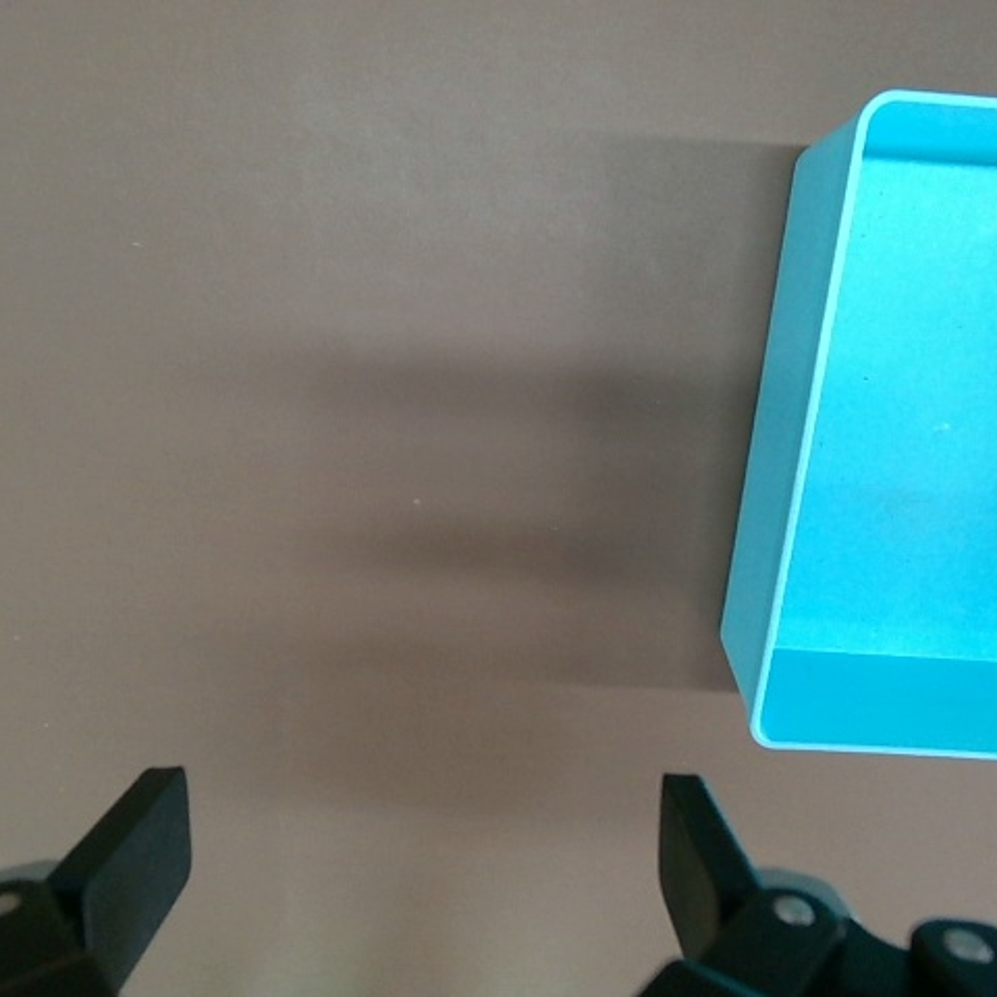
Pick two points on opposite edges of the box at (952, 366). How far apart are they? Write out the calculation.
Physical size ≈ 32.4 cm
Endpoints: (928, 754), (969, 97)
Apparent size = √((969 − 928)² + (754 − 97)²) = 658 px
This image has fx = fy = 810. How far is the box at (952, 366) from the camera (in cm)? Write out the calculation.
Depth = focal length × physical size ÷ apparent size = 810 × 32.4 ÷ 658 = 39.9 cm
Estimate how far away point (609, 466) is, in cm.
48.9
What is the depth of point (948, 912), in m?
0.580
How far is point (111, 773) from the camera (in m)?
0.553
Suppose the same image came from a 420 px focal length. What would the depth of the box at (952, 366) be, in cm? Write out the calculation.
Depth = focal length × physical size ÷ apparent size = 420 × 32.4 ÷ 658 = 20.7 cm
